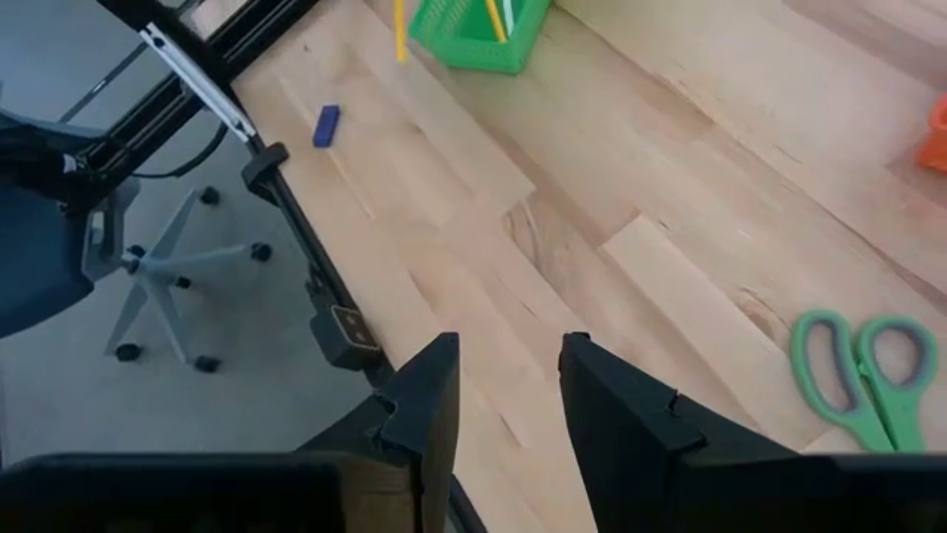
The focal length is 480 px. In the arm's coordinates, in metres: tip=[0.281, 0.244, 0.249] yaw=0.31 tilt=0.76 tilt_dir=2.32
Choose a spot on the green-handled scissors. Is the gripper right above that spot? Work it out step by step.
Green-handled scissors: at (879, 416)
Going straight down, the gripper lands at: (623, 401)
Error right in the image ≈ 0.149 m
Error up in the image ≈ -0.011 m
Image right, in the arm's axes = (cos(yaw), sin(yaw)) = (cos(0.31), sin(0.31)) = (0.952, 0.305)
Image up, in the arm's axes = (-sin(yaw), cos(yaw)) = (-0.305, 0.952)
Move = error right · image right + error up · image up = 0.149 · (0.952, 0.305) + (-0.011) · (-0.305, 0.952) = (0.145, 0.035) m
Target = tip + move = (0.281, 0.244) + (0.145, 0.035) = (0.426, 0.279) m
Distance to move = √(0.145² + 0.035²) = 0.149 m
Lined up (within 0.02 m)? 0.149 ≥ 0.02, so no
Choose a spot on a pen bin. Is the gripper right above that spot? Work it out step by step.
Pen bin: at (497, 58)
Going straight down, the gripper lands at: (623, 401)
Error right in the image ≈ -0.081 m
Error up in the image ≈ 0.304 m
Image right, in the arm's axes = (cos(yaw), sin(yaw)) = (cos(0.31), sin(0.31)) = (0.952, 0.305)
Image up, in the arm's axes = (-sin(yaw), cos(yaw)) = (-0.305, 0.952)
Move = error right · image right + error up · image up = -0.081 · (0.952, 0.305) + 0.304 · (-0.305, 0.952) = (-0.170, 0.265) m
Target = tip + move = (0.281, 0.244) + (-0.170, 0.265) = (0.111, 0.509) m
Distance to move = √((-0.170)² + 0.265²) = 0.315 m
Lined up (within 0.02 m)? 0.315 ≥ 0.02, so no
